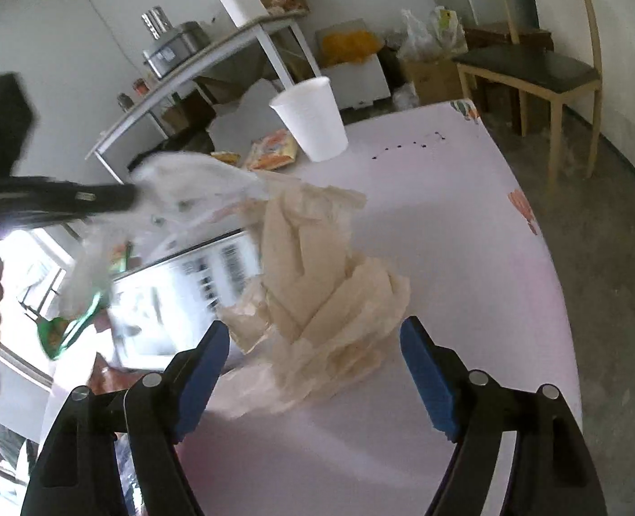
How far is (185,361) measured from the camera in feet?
0.274

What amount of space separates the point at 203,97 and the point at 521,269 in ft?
7.632

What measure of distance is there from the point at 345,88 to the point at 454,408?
1.864 meters

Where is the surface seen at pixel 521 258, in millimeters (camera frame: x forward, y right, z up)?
(159, 147, -1)

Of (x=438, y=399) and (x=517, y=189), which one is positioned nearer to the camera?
(x=438, y=399)

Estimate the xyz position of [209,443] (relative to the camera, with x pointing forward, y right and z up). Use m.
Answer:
(0.151, -0.075, -0.130)

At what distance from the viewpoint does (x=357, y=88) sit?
1518 millimetres

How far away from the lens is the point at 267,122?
4.590 ft

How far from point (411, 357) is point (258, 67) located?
216.0cm

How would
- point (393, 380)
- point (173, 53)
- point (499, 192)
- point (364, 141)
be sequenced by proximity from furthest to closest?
1. point (173, 53)
2. point (364, 141)
3. point (499, 192)
4. point (393, 380)

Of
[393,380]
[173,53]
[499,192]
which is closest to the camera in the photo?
[393,380]

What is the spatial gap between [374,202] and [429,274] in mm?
90

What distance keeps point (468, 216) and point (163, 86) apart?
1293 mm

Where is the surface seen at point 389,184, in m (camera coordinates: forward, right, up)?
(0.250, 0.069, 0.070)

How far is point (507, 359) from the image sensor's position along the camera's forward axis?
0.124 m

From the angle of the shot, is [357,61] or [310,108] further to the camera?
[357,61]

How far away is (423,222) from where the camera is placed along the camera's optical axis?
0.209 m

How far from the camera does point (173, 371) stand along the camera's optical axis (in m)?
0.078

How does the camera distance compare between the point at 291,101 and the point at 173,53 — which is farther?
the point at 173,53

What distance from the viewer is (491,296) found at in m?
0.152

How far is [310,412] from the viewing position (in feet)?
0.488

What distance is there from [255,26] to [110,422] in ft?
3.499

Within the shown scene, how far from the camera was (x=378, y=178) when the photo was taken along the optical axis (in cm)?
26.1
